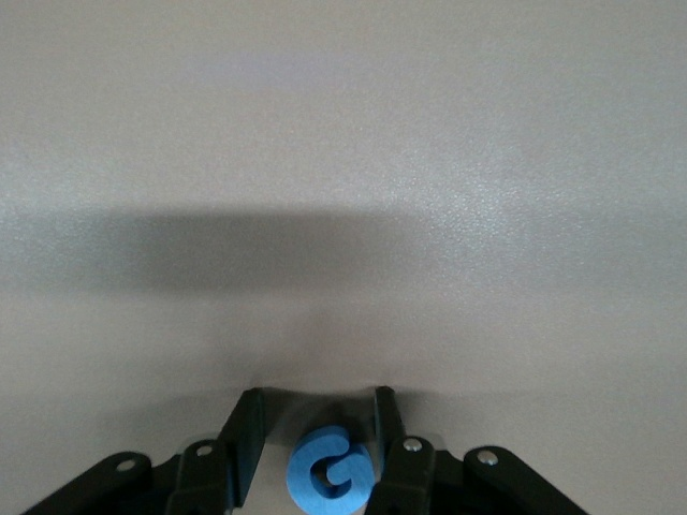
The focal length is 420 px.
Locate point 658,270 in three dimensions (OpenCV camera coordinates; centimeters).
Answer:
(11.4, 0.4, 15.0)

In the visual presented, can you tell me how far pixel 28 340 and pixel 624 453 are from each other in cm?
22.8

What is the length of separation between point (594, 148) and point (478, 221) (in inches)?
1.92

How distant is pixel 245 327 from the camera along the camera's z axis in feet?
0.504

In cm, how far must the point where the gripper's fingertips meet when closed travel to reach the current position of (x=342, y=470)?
2.6

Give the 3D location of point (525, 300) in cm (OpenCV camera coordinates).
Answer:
(6.6, 1.5, 15.2)

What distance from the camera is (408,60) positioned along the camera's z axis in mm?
146

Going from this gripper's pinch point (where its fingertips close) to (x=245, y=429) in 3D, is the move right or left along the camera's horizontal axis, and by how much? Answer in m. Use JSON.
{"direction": "left", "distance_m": 0.021}

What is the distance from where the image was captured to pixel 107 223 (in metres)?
0.152

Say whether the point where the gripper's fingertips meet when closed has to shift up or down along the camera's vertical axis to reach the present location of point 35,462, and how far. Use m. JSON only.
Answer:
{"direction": "down", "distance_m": 0.018}

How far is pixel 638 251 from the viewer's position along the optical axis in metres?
0.150

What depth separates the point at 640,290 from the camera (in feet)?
0.494

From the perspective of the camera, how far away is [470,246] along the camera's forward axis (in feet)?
0.494

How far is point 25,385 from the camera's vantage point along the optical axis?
156mm

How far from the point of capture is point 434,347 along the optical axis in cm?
15.3

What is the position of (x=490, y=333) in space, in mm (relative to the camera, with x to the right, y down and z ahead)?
(53, 27, 152)

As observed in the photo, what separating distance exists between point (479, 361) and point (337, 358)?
52mm

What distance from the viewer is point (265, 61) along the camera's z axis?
0.147m

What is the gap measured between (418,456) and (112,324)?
0.119 metres

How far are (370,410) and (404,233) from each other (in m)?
0.067

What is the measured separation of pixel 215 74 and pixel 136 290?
8.4 centimetres

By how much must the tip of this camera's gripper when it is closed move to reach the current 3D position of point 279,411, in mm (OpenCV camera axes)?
(-14, -3, -9)
